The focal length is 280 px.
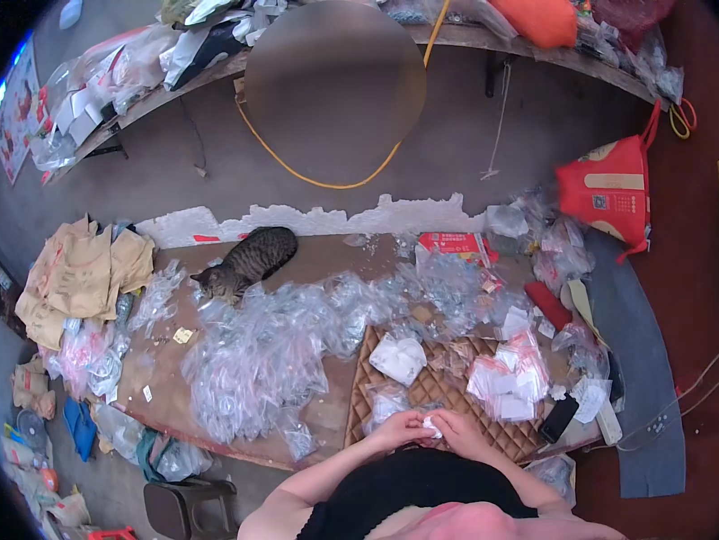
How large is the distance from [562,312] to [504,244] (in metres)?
0.327

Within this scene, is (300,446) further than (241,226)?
No

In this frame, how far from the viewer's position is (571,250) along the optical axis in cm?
73.3

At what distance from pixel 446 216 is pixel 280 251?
64.6 cm

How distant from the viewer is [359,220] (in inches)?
42.47

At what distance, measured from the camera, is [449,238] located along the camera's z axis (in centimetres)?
104.4

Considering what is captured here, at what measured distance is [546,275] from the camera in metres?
0.806

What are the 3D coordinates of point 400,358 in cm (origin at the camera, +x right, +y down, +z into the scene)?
(10.7, 23.4, 70.1)

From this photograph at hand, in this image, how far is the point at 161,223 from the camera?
3.761 feet

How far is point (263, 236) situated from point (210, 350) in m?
0.470

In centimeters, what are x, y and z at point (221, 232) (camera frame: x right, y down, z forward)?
(-65.4, -17.8, 118.1)

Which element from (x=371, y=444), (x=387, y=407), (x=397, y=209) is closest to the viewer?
(x=371, y=444)

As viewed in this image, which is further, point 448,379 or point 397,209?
point 397,209

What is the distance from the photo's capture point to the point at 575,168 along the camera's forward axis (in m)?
0.569

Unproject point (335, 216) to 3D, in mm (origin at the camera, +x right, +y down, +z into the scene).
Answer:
(-96, -210, 1072)

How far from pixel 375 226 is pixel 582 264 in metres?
0.796

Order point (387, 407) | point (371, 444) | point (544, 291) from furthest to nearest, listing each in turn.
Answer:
1. point (544, 291)
2. point (387, 407)
3. point (371, 444)

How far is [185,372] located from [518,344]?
114.0cm

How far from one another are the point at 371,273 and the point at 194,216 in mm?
860

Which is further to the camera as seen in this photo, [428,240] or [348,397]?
[428,240]

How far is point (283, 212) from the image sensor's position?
1.084 metres

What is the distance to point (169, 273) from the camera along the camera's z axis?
1.150 m

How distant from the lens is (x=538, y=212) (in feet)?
2.783
